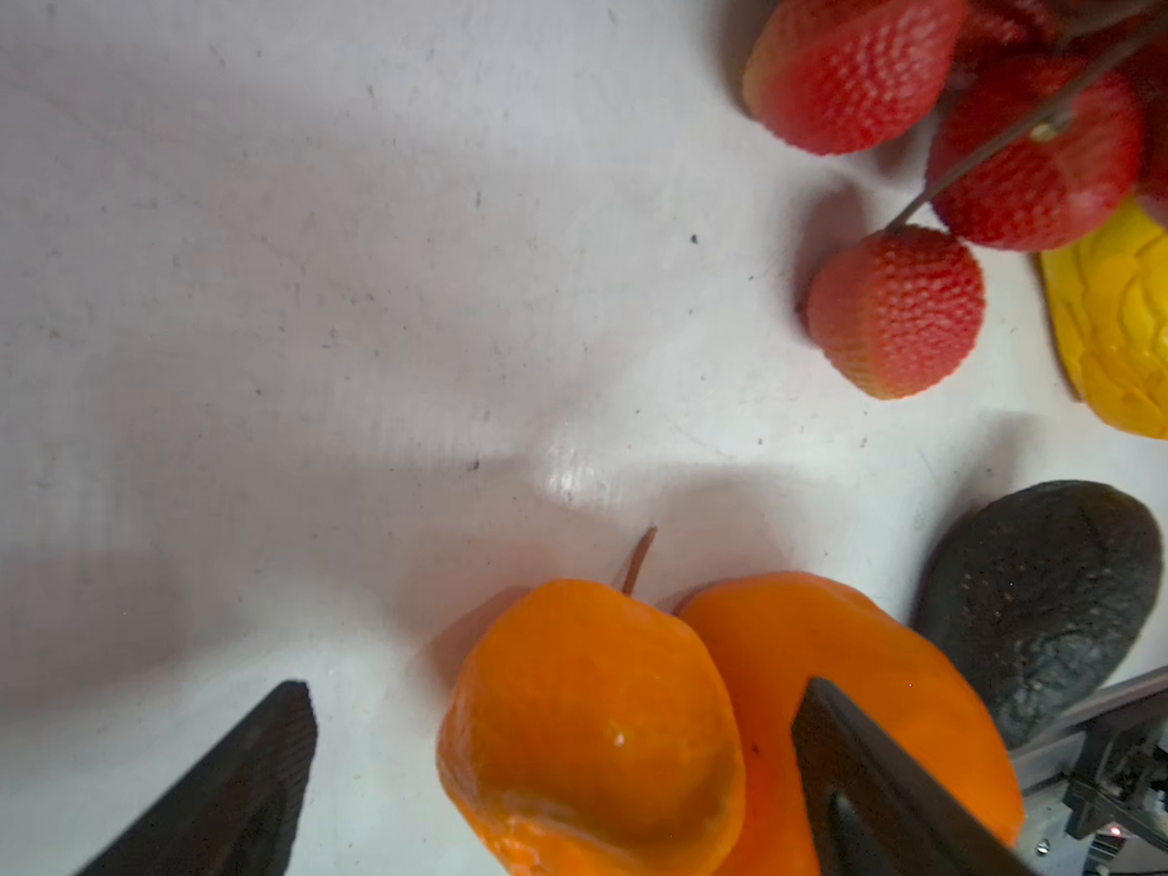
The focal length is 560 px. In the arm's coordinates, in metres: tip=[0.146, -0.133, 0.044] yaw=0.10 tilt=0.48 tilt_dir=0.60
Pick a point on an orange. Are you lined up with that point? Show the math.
Orange: at (588, 746)
Going straight down, the gripper lands at: (540, 722)
Error right in the image ≈ 0.005 m
Error up in the image ≈ 0.000 m
Image right, in the arm's axes = (cos(yaw), sin(yaw)) = (cos(0.10), sin(0.10)) = (0.995, 0.100)
Image up, in the arm's axes = (-sin(yaw), cos(yaw)) = (-0.100, 0.995)
Move = error right × image right + error up × image up = 0.005 × (0.995, 0.100) + 0.000 × (-0.100, 0.995) = (0.005, 0.001) m
New position = tip + move = (0.146, -0.133) + (0.005, 0.001) = (0.151, -0.132) m
Distance to move = √(0.005² + 0.001²) = 0.005 m
Lined up (within 0.02 m)? 0.005 < 0.02, so yes
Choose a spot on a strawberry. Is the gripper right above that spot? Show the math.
Strawberry: at (849, 64)
Going straight down, the gripper lands at: (540, 722)
Error right in the image ≈ 0.065 m
Error up in the image ≈ 0.102 m
Image right, in the arm's axes = (cos(yaw), sin(yaw)) = (cos(0.10), sin(0.10)) = (0.995, 0.100)
Image up, in the arm's axes = (-sin(yaw), cos(yaw)) = (-0.100, 0.995)
Move = error right × image right + error up × image up = 0.065 × (0.995, 0.100) + 0.102 × (-0.100, 0.995) = (0.054, 0.108) m
New position = tip + move = (0.146, -0.133) + (0.054, 0.108) = (0.200, -0.025) m
Distance to move = √(0.054² + 0.108²) = 0.121 m
Lined up (within 0.02 m)? 0.121 ≥ 0.02, so no
